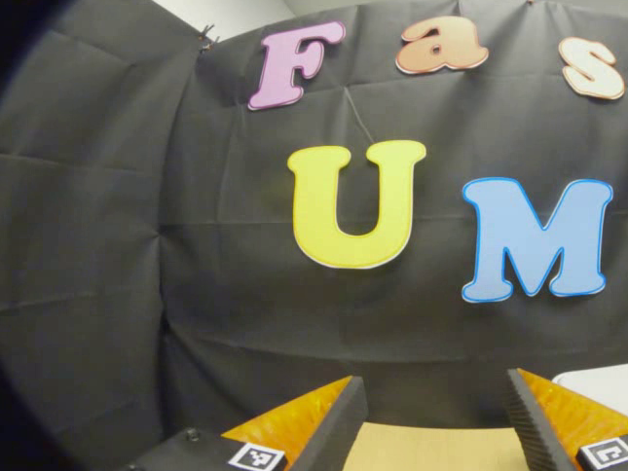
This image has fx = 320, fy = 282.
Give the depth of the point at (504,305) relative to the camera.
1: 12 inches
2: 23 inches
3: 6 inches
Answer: 2
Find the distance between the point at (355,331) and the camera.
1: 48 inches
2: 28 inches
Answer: 2
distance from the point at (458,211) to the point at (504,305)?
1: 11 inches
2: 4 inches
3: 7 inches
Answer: 1
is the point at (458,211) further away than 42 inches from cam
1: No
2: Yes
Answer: 1
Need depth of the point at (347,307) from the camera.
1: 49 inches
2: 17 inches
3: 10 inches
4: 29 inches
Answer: 4
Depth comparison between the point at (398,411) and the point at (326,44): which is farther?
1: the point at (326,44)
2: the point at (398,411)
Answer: 1
